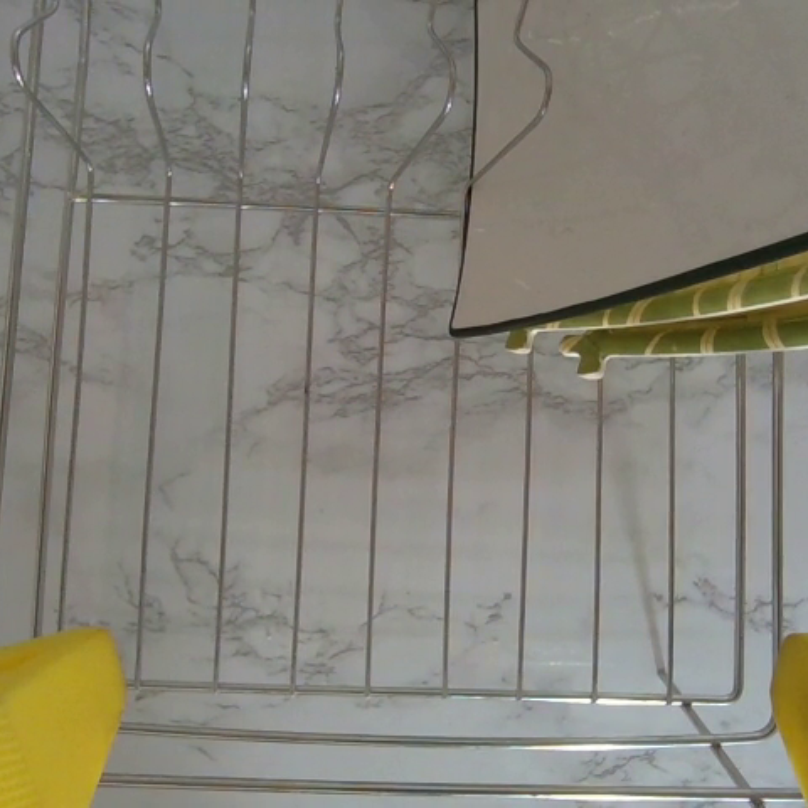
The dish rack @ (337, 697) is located 21.4 cm from the end effector's fingertips.
